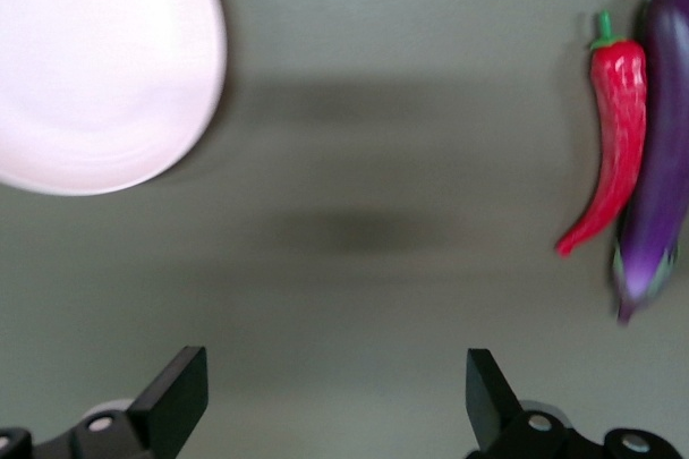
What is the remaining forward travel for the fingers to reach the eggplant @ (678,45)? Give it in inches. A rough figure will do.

4 inches.

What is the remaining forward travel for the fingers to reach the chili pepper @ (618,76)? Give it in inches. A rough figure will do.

5 inches.

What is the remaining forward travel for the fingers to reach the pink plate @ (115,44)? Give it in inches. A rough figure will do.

5 inches.

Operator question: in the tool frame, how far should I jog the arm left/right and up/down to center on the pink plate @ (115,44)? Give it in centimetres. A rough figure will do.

Left: 14 centimetres, up: 14 centimetres.

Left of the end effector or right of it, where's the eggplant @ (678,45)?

Right.

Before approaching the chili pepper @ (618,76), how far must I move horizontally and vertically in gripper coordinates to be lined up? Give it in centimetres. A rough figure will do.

Right: 17 centimetres, up: 13 centimetres.

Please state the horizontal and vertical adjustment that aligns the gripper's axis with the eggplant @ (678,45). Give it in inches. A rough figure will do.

Right: 8 inches, up: 6 inches.

